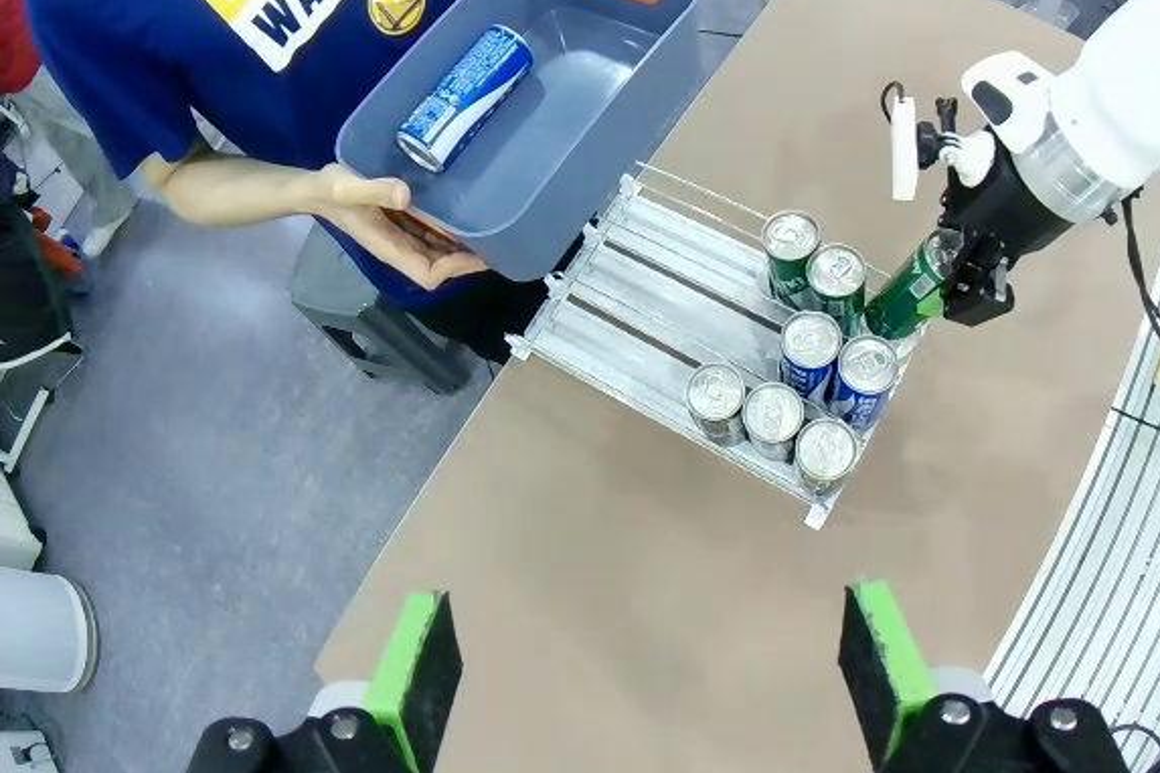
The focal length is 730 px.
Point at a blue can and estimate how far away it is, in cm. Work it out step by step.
Pixel: (871, 363)
Edge pixels: (837, 377), (892, 391)
Span in the image = √((892 − 837)² + (391 − 377)²) = 57 px
Physical span ≈ 4.7 cm
Depth = focal length × physical span ÷ span in the image = 730 × 4.7 ÷ 57 = 60.2 cm
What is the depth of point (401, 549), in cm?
74.9
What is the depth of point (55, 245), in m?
1.904
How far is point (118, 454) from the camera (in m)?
1.861
